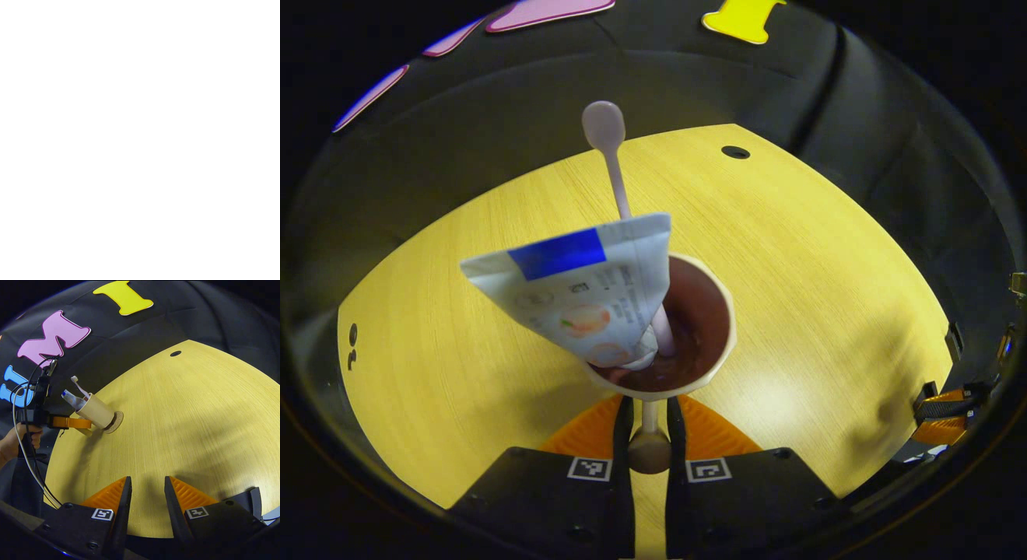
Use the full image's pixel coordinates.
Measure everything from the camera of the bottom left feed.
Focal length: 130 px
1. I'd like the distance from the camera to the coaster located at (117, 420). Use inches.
15.3 inches.
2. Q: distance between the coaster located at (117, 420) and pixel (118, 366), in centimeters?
37.5 centimeters.
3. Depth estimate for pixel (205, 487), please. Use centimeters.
13.8 centimeters.
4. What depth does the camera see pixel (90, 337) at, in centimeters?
41.3 centimeters.
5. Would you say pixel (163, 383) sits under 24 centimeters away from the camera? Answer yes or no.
No.
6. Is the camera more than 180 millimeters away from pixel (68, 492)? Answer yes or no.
Yes.
